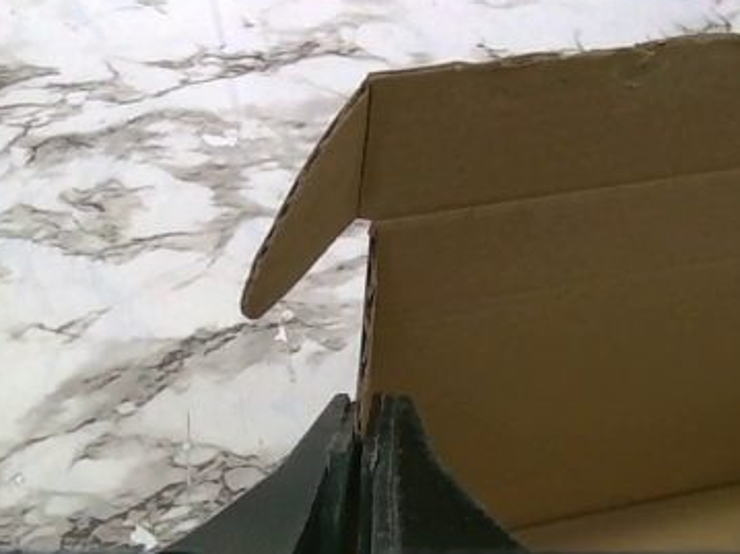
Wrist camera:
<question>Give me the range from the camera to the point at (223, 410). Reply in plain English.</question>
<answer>Relative to the camera, the point at (223, 410) sits at a depth of 27.9 centimetres.</answer>
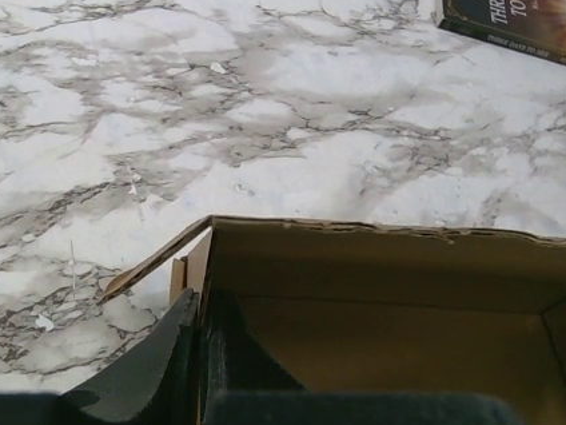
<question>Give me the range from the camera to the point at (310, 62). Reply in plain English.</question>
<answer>Relative to the camera, the point at (310, 62) sits at a depth of 38.1 centimetres.</answer>
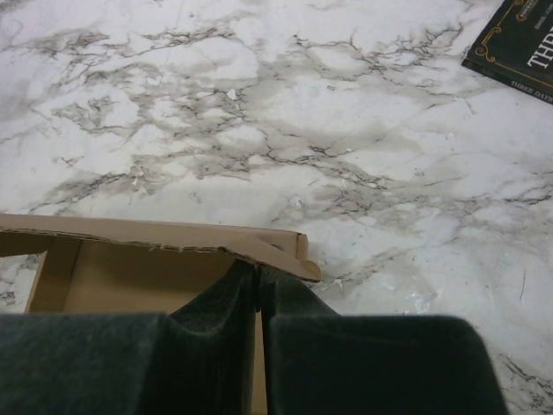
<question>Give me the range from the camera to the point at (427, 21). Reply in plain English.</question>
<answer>Relative to the camera, the point at (427, 21) sits at a depth of 30.7 centimetres.</answer>
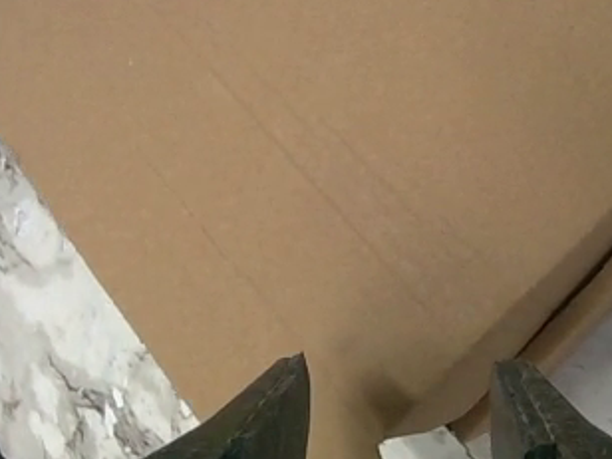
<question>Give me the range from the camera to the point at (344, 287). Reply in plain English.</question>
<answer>Relative to the camera, the point at (344, 287) sits at a depth of 16.8 centimetres.</answer>
